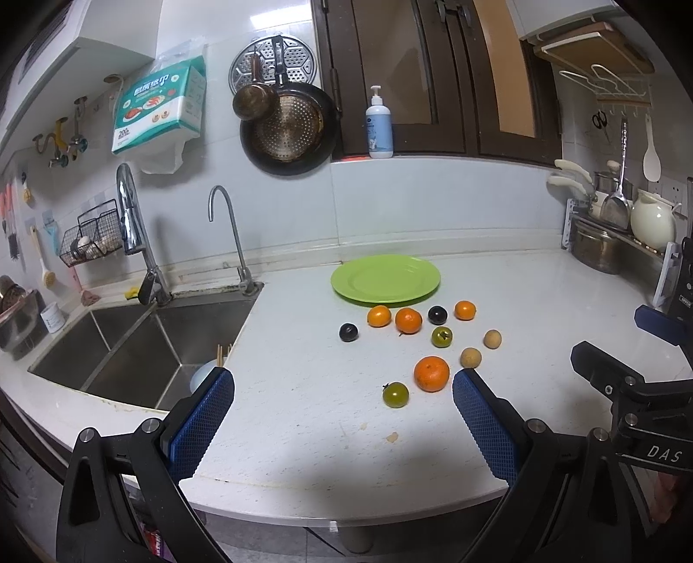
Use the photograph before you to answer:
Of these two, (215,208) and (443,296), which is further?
(215,208)

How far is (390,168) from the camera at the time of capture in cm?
56.2

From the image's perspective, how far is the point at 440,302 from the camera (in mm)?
446

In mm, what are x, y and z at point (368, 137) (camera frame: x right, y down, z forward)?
(59, -367, 547)

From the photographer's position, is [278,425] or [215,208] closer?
[278,425]

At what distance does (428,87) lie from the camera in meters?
0.527

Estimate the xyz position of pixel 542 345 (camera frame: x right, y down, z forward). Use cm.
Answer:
(29.2, 7.7, 30.5)

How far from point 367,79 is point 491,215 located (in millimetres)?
487

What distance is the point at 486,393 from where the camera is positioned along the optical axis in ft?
0.269

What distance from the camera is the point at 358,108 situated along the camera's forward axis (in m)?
0.544

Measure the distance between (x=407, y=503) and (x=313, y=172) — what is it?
61.5cm

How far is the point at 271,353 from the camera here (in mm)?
371

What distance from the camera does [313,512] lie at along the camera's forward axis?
0.168 metres

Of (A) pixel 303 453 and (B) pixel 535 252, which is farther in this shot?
(B) pixel 535 252

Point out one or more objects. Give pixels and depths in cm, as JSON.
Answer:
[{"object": "sink", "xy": [130, 342], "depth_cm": 47.8}]

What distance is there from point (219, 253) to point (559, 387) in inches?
29.95

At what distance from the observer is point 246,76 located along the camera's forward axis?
1.419 ft

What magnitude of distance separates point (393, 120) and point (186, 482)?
0.806 m
